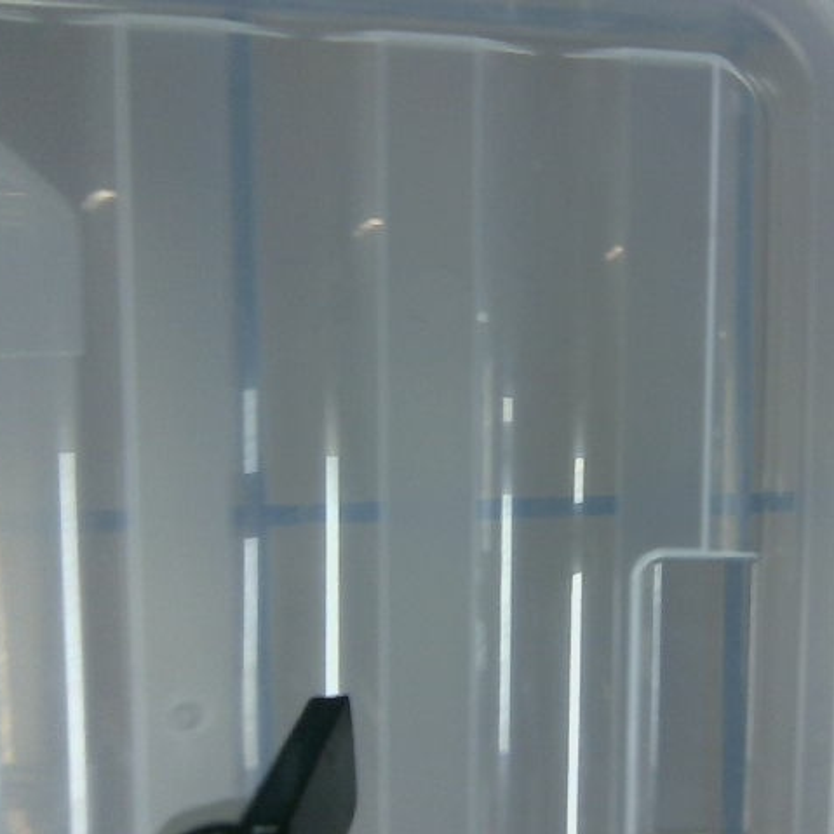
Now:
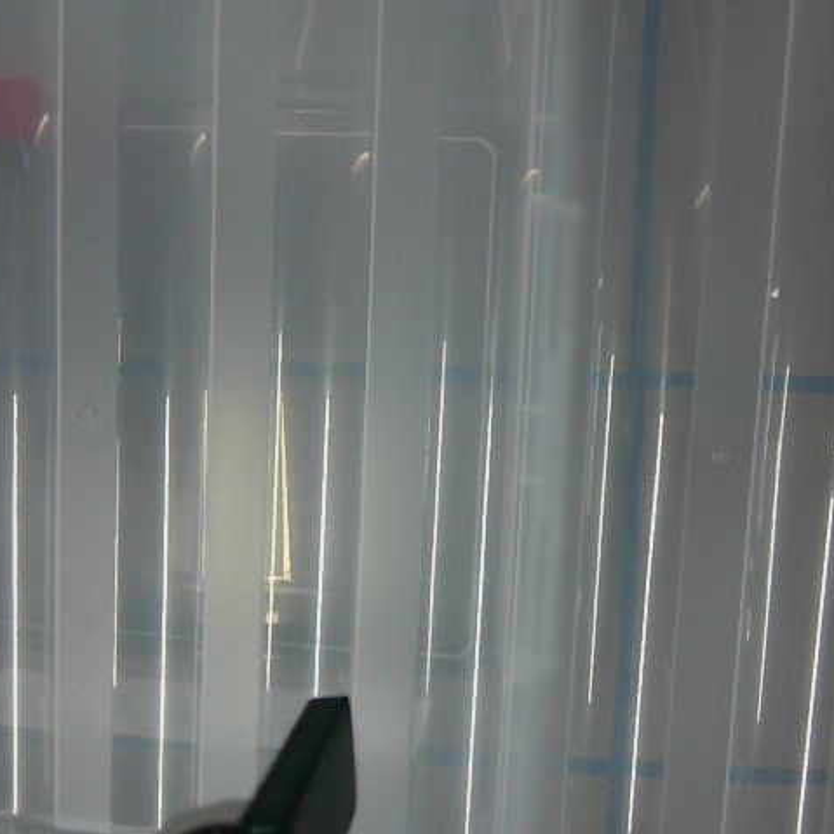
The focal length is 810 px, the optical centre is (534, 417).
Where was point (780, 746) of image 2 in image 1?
out of view
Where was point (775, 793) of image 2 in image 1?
out of view
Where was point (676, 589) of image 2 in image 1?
hidden
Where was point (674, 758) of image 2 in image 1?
out of view
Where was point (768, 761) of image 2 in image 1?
out of view
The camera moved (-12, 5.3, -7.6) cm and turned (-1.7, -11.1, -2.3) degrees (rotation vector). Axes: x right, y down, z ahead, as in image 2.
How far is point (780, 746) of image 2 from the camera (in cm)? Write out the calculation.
Same point in image 1: out of view, so can't triangulate
Estimated depth ≈ 49.4 cm
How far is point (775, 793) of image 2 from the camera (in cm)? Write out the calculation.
Same point in image 1: out of view, so can't triangulate
Estimated depth ≈ 49.7 cm
